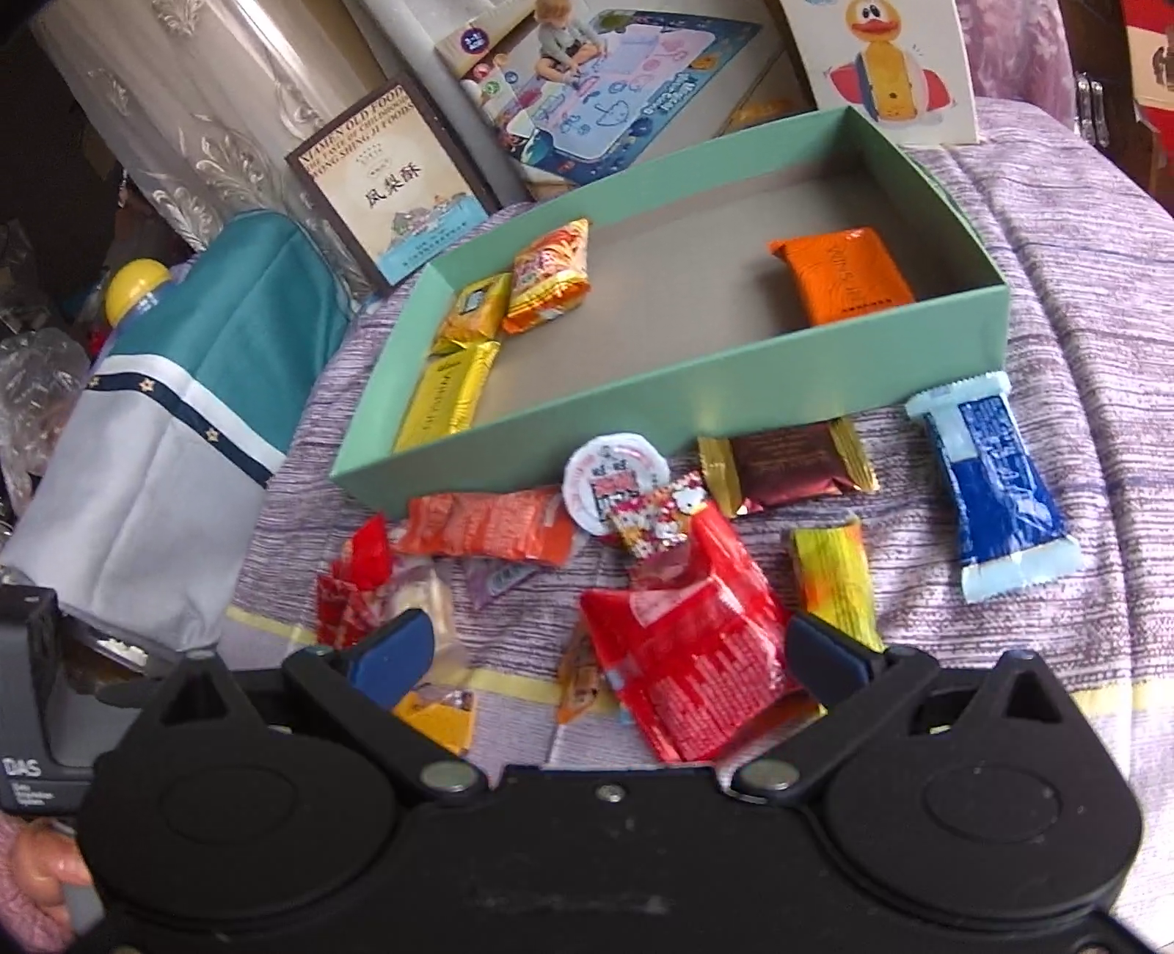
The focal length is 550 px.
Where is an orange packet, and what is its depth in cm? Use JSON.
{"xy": [527, 525], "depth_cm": 27.2}
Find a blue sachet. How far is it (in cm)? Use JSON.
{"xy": [1012, 534], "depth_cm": 16.3}
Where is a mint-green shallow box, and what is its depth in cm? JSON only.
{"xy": [690, 336], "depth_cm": 31.1}
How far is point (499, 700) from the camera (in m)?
0.240
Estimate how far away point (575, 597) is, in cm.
25.4
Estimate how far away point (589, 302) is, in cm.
37.6
